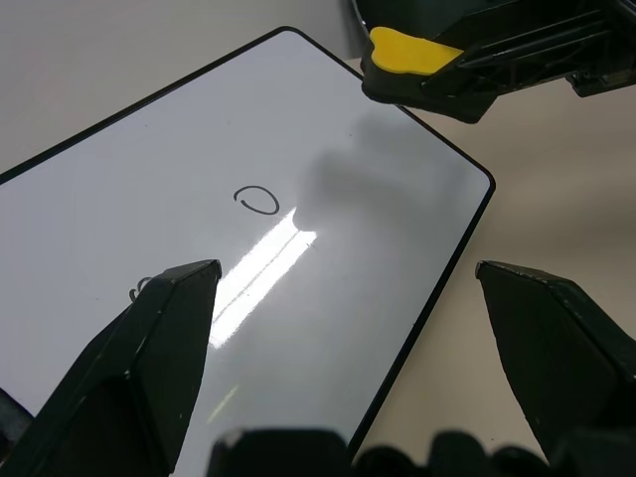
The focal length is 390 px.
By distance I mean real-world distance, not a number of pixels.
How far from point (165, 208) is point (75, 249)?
1.72 inches

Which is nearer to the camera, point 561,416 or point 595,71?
point 561,416

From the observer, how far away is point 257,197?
0.21 meters

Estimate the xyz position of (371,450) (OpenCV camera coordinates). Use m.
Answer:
(0.009, 0.032, 0.061)

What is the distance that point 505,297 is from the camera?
0.09 metres

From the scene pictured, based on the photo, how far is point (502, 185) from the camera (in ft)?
0.95

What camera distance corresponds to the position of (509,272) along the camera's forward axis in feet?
0.30

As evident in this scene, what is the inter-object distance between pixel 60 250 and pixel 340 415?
0.464ft

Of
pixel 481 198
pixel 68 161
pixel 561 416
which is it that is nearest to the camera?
pixel 561 416

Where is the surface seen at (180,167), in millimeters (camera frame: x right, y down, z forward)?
(-72, -41, 207)

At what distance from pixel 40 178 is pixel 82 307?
6.9 centimetres

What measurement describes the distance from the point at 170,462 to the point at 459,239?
0.693 ft

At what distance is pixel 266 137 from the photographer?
9.29 inches

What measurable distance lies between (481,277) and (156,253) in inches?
5.53

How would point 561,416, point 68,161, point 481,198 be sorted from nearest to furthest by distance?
point 561,416, point 68,161, point 481,198

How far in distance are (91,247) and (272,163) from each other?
0.10 metres

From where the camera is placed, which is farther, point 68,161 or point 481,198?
point 481,198

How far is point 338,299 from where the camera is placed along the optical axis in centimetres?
19.8

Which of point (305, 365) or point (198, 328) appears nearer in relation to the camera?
point (198, 328)

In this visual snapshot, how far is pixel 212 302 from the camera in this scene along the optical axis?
0.10 metres

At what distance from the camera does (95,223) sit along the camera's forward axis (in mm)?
179

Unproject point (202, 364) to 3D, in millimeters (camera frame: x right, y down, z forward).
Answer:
(-26, 28, 91)

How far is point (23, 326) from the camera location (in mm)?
152
